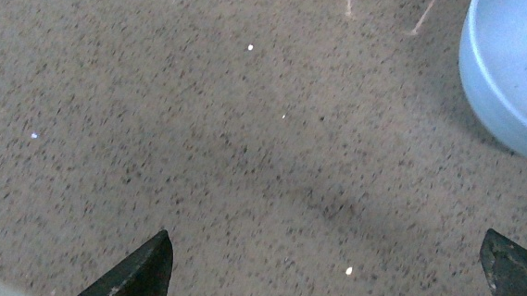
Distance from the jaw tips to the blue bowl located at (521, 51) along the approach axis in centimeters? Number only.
16.9

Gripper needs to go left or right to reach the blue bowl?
right

